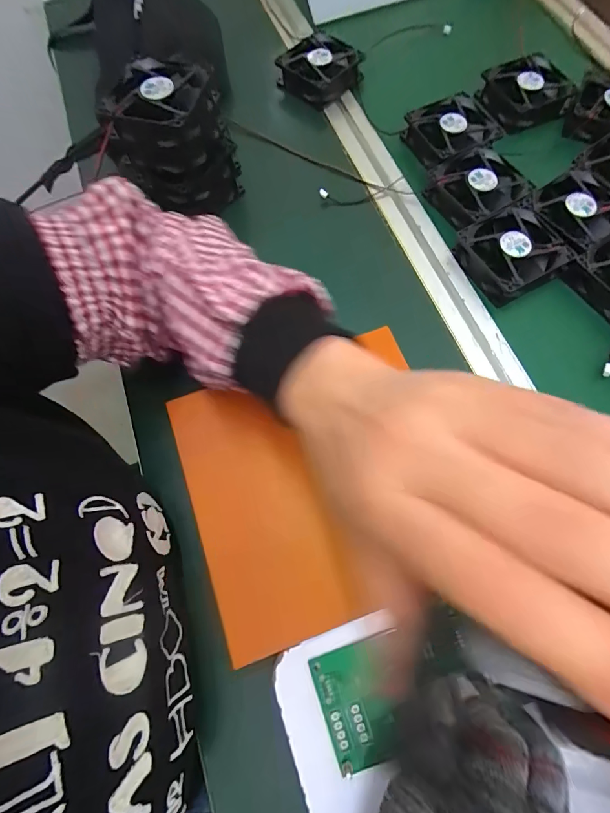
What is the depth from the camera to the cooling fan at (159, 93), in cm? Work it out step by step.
Opposite edges: (99, 103), (220, 113)
Actual size across the view ≈ 10.9 cm
Size in the image = √((220 − 99)² + (113 − 103)²) = 121 px
Focal length ≈ 380 px
Depth = focal length × actual size / size in the image = 380 × 10.9 / 121 = 34.2 cm
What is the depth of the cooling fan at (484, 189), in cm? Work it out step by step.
Opposite edges: (432, 206), (514, 166)
Actual size across the view ≈ 9.5 cm
Size in the image = √((514 − 432)² + (206 − 166)²) = 91 px
Depth = focal length × actual size / size in the image = 380 × 9.5 / 91 = 39.7 cm
